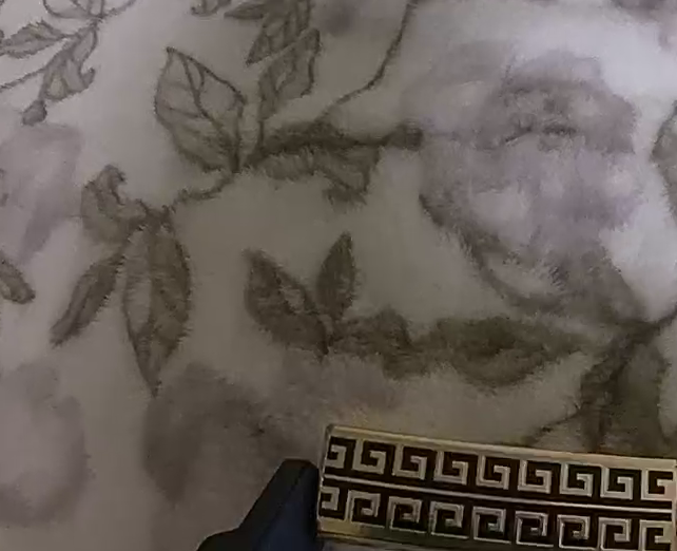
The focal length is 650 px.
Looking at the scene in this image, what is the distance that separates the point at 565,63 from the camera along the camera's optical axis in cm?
17.2

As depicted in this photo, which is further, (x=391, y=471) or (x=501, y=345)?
(x=501, y=345)

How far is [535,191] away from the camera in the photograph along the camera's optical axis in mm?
158

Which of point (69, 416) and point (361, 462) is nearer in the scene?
point (361, 462)

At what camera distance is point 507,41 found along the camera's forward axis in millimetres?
179

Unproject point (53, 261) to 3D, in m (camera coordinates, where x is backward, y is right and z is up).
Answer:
(-0.178, -0.085, 0.005)

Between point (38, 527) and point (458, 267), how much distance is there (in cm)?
12.7

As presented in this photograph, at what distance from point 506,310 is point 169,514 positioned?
0.093 m

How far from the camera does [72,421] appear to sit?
0.513 ft

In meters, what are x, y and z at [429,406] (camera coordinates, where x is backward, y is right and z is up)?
(-0.141, 0.020, -0.029)

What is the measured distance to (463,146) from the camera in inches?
6.55

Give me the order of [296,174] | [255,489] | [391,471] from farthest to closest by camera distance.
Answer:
[296,174] → [255,489] → [391,471]

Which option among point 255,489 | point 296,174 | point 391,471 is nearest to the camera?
point 391,471

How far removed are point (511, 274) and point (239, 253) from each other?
0.069 meters

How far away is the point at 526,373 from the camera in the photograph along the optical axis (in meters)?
0.140

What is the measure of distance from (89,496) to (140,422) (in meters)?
0.024

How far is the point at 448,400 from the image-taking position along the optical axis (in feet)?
0.461

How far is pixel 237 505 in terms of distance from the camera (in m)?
0.140

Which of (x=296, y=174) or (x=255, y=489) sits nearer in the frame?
(x=255, y=489)

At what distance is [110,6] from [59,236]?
0.096 metres

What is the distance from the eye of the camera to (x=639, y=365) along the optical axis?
0.135 m

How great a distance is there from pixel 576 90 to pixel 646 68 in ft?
0.081

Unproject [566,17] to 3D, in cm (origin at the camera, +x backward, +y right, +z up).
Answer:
(-17.9, 6.6, 8.0)
